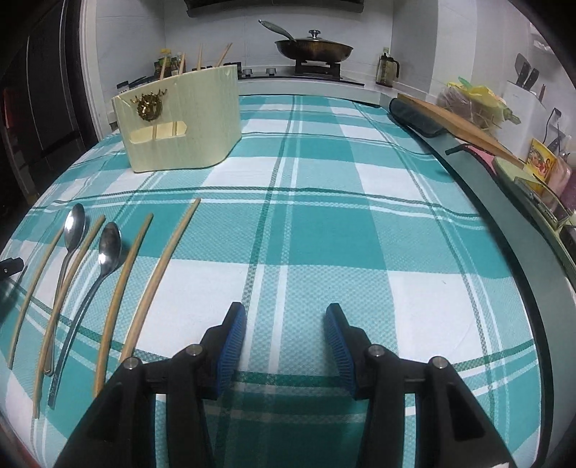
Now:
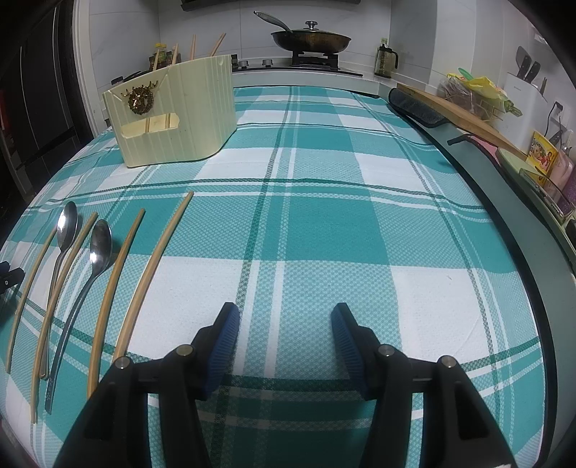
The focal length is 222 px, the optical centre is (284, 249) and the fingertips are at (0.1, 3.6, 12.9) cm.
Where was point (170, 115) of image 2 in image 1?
[176, 123]
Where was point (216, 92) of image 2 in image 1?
[222, 102]
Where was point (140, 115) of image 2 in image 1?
[148, 122]
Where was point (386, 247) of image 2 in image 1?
[383, 253]
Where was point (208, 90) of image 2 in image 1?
[215, 100]
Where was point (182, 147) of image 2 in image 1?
[189, 154]
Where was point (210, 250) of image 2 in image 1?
[217, 254]
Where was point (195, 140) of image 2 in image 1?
[202, 148]
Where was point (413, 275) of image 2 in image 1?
[409, 280]
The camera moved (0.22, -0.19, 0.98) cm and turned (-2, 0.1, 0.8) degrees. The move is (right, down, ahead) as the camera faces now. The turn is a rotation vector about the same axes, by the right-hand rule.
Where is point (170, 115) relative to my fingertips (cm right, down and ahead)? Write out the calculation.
Match in image 1: (176, 123)
Lens distortion: too large to triangulate
Estimated depth ≈ 19.0 cm
Right of the camera ≈ -12.7 cm
Down from the camera ≈ -15.0 cm
Offset = (right, down, depth) − fingertips = (-12.7, -15.0, 19.0) − (0.1, 3.6, 12.9) = (-12.8, -18.6, 6.1) cm
Between the fingers? no
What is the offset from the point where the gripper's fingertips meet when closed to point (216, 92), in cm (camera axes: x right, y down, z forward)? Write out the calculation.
Match in image 1: (222, 102)
Lens distortion: too large to triangulate
Estimated depth ≈ 20.5 cm
Right of the camera ≈ -8.1 cm
Down from the camera ≈ -18.6 cm
Offset = (right, down, depth) − fingertips = (-8.1, -18.6, 20.5) − (0.1, 3.6, 12.9) = (-8.2, -22.2, 7.6) cm
Between the fingers? no
